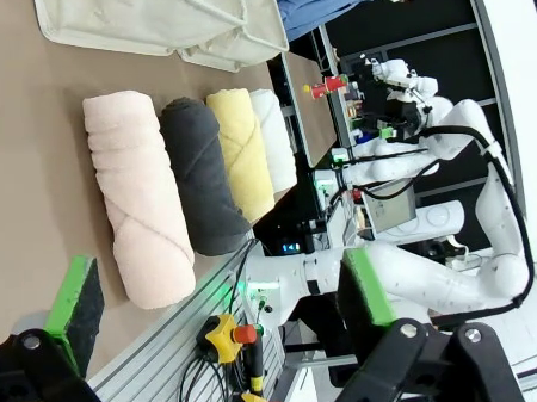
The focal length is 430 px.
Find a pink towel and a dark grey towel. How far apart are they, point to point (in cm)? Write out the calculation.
Pink towel: pixel (131, 160), depth: about 40.3 cm
Dark grey towel: pixel (189, 127), depth: about 53.8 cm
Difference across the image: about 5.9 cm
Depth difference = 53.8 - 40.3 = 13.5 cm
Straight-line distance = sqrt(difference across the image^2 + depth difference^2) = sqrt(5.9^2 + 13.5^2) = 14.7 cm
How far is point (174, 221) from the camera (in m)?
0.421
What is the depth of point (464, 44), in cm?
364.4
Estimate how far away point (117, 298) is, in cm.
41.6
